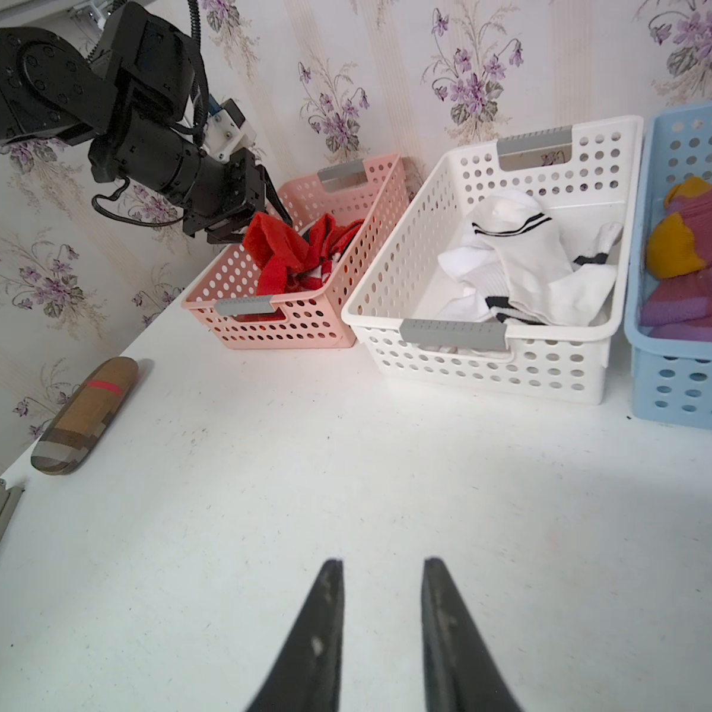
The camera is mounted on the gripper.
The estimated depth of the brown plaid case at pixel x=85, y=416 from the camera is 49 centimetres.
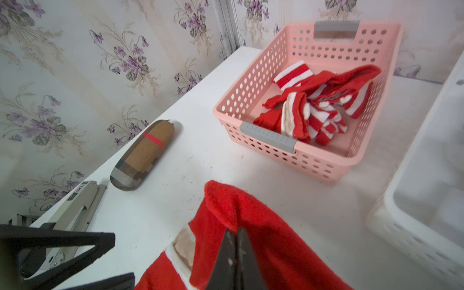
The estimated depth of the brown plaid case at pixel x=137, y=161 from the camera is 32 centimetres.
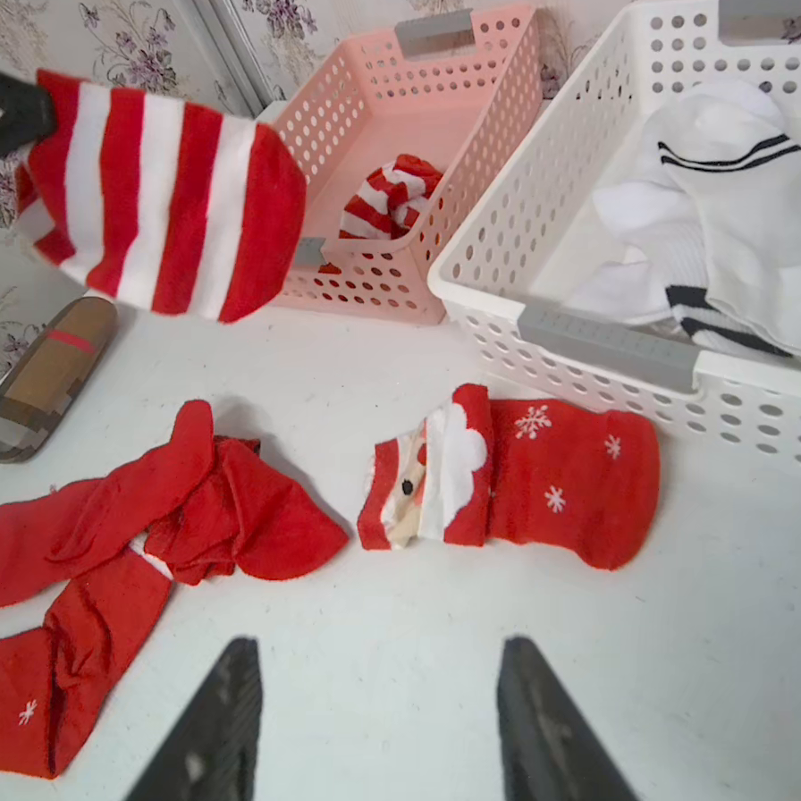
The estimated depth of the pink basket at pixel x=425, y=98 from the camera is 62 centimetres.
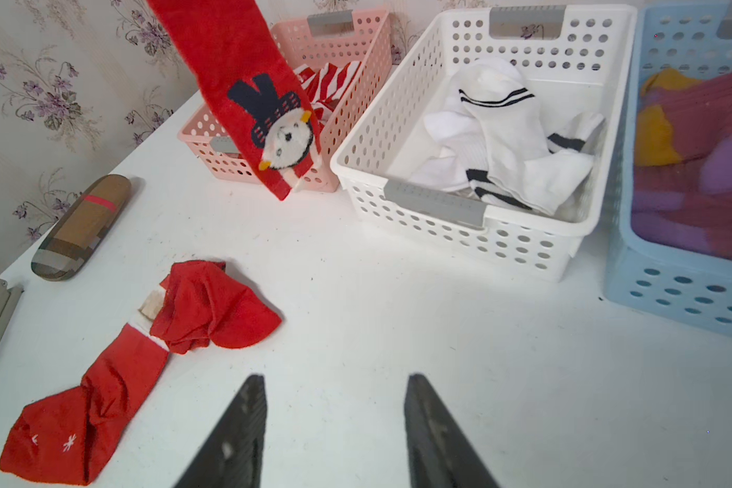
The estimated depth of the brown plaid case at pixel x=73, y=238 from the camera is 46 centimetres.
